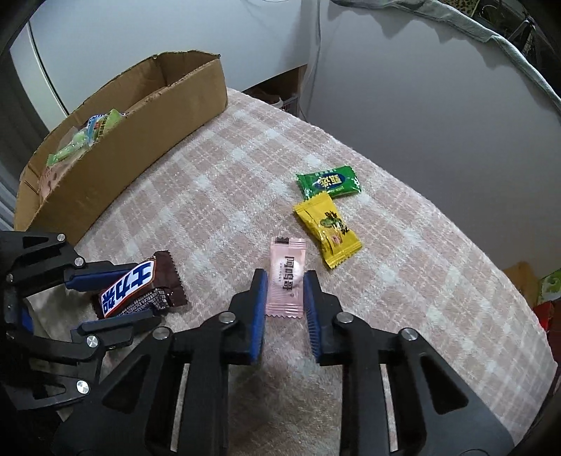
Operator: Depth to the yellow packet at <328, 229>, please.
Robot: 129 millimetres
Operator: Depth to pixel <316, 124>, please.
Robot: 717 millimetres
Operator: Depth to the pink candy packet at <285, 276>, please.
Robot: 125 millimetres
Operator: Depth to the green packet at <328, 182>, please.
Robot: 151 millimetres
